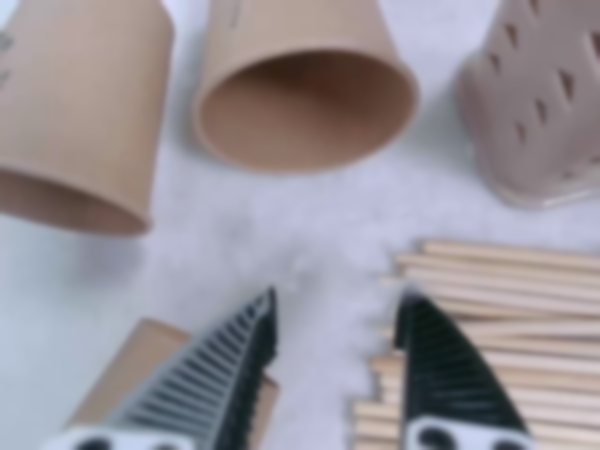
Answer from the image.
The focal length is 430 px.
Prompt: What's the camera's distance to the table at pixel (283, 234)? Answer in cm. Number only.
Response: 16.1

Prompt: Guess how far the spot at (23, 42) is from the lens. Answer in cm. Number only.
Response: 12.1

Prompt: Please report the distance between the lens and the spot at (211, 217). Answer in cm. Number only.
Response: 16.5

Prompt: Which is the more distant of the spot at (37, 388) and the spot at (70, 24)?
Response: spot at (37, 388)

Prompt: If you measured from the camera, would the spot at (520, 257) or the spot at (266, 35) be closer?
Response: spot at (266, 35)

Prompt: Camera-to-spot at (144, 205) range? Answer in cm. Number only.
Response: 12.8

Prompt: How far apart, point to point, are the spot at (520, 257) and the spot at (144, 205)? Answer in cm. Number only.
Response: 12.6

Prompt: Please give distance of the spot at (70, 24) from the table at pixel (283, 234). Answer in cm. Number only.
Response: 9.5

